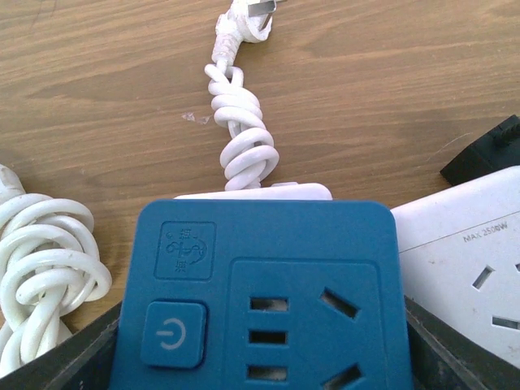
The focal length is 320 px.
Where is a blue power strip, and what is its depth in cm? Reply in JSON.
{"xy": [267, 276], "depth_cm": 6.7}
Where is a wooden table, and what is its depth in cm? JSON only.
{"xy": [406, 97], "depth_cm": 17.7}
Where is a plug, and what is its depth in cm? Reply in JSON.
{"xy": [248, 16], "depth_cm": 18.2}
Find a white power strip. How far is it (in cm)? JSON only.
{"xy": [471, 268], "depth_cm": 9.8}
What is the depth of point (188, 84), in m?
0.20
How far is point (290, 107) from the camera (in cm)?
18.7
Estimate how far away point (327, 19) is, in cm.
19.9
